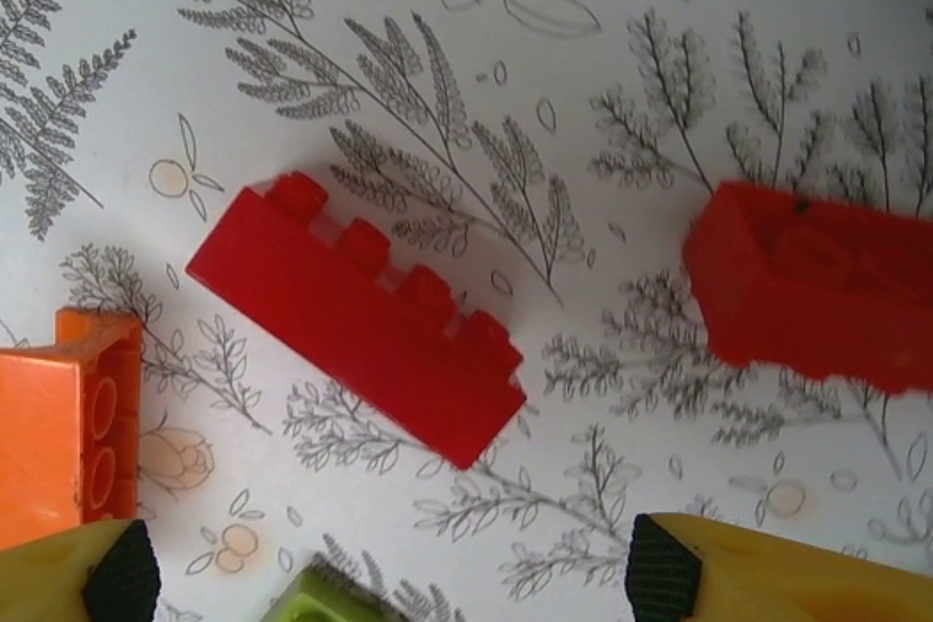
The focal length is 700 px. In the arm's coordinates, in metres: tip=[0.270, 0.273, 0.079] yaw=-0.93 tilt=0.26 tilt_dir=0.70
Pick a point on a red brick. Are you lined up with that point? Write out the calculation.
Red brick: pixel (362, 314)
Where the gripper would land: (393, 446)
Offset right in the image ≈ -0.006 m
Offset up in the image ≈ 0.026 m
Image right, in the arm's axes = (cos(yaw), sin(yaw)) = (cos(-0.93), sin(-0.93)) = (0.598, -0.802)
Image up, in the arm's axes = (-sin(yaw), cos(yaw)) = (0.802, 0.598)
Move = offset right × image right + offset up × image up = -0.006 × (0.598, -0.802) + 0.026 × (0.802, 0.598) = (0.017, 0.020) m
Goal = tip + move = (0.270, 0.273) + (0.017, 0.020) = (0.287, 0.293) m
Distance to move = √(0.017² + 0.020²) = 0.026 m
Lined up (within 0.02 m)? 0.026 ≥ 0.02, so no
